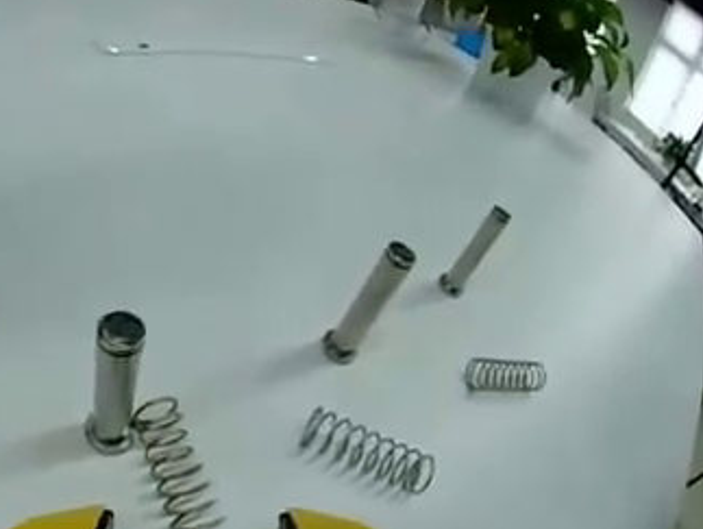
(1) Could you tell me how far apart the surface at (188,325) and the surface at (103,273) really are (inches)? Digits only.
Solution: 1.8
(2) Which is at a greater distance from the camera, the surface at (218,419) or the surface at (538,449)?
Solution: surface at (538,449)
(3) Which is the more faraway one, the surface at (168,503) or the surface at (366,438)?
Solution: surface at (366,438)
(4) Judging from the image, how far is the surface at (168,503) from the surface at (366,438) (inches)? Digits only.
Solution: 3.0
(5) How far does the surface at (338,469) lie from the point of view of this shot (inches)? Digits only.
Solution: 6.2
